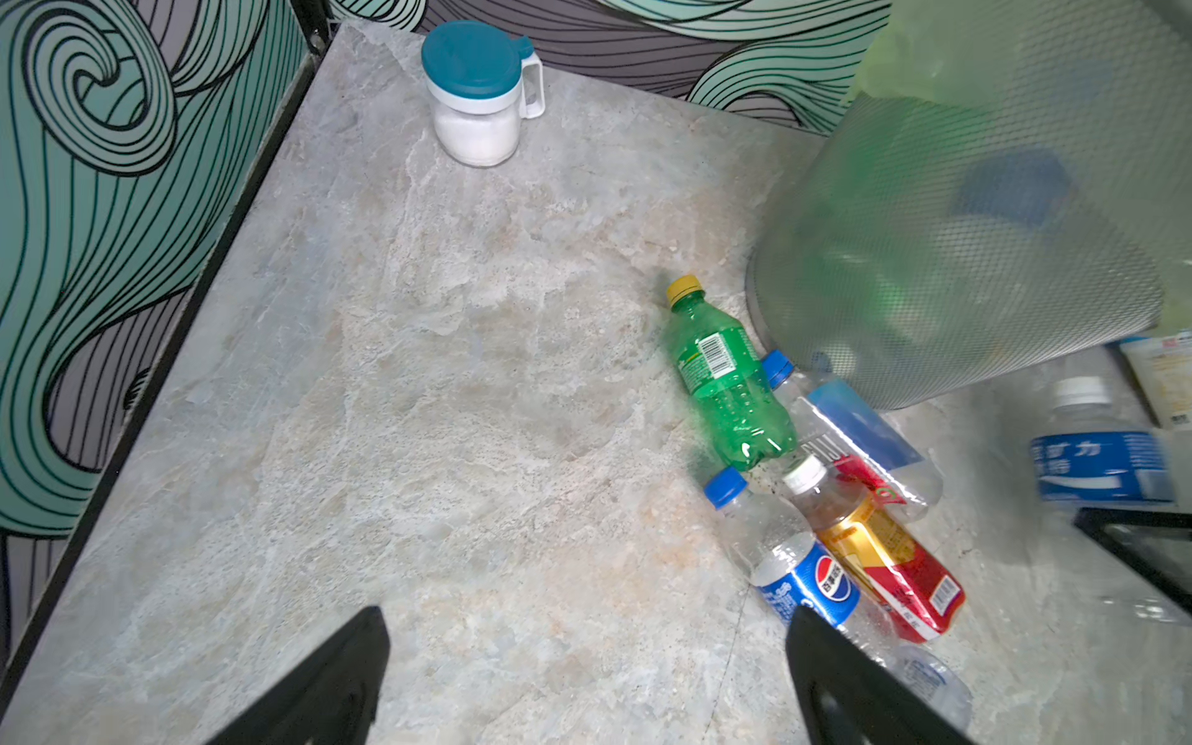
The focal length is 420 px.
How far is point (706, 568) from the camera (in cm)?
32.6
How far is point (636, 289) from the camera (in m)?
0.404
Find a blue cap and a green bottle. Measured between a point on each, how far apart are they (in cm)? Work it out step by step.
Blue cap: pixel (726, 485), depth ~ 31.3 cm
Green bottle: pixel (709, 347), depth ~ 32.9 cm
Difference across the image ~ 9.7 cm
Depth difference = 32.9 - 31.3 = 1.6 cm
Straight-line distance = sqrt(difference across the image**2 + depth difference**2) = sqrt(9.7**2 + 1.6**2) = 9.8 cm
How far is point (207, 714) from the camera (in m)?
0.250
